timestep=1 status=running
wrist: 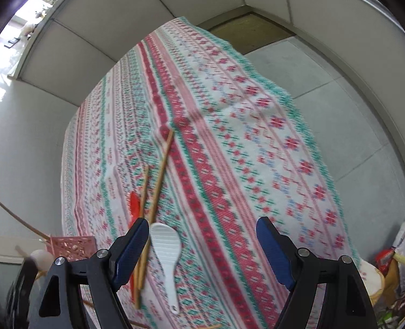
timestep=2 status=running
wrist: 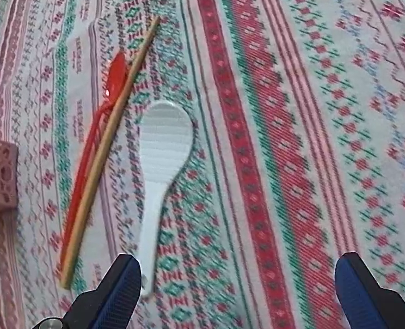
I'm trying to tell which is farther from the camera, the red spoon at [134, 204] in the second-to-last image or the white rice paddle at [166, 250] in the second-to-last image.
the red spoon
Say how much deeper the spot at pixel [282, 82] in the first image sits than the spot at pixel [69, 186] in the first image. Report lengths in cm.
about 13.9cm
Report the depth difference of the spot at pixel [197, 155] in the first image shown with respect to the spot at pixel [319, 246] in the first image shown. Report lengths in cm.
about 8.1cm
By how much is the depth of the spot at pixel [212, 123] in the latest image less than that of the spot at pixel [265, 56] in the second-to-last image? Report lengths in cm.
33.5cm
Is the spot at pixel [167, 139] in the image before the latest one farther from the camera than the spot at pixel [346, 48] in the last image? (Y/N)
Y
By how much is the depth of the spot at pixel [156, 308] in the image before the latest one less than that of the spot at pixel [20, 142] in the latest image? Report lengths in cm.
15.5cm
